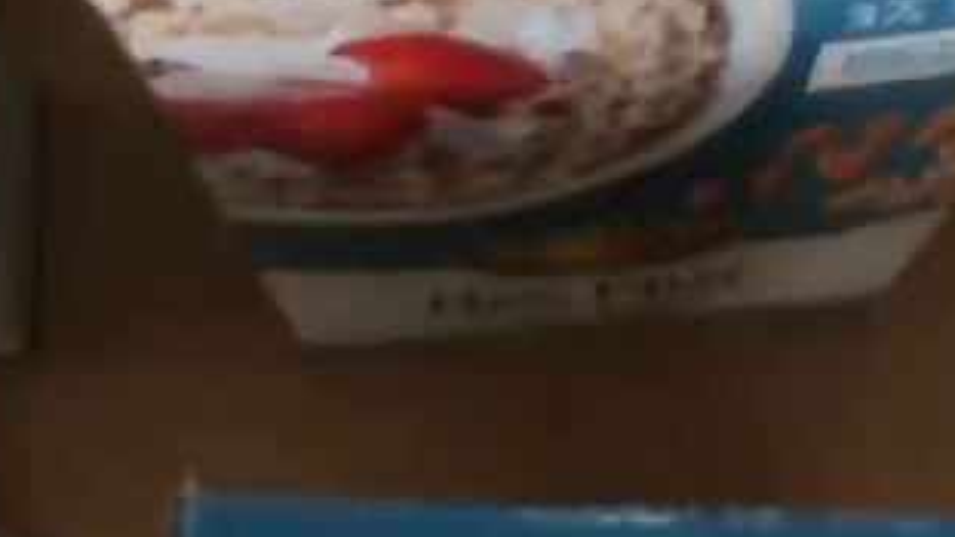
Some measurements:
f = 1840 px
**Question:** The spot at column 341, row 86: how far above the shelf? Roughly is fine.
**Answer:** about 168 millimetres

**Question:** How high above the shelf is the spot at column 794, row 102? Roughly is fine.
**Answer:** about 147 millimetres

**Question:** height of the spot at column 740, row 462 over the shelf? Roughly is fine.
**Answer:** about 0 millimetres

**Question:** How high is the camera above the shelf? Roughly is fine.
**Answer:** about 391 millimetres

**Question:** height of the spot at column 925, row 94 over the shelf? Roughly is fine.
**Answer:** about 143 millimetres

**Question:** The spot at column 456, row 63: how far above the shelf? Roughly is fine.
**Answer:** about 172 millimetres

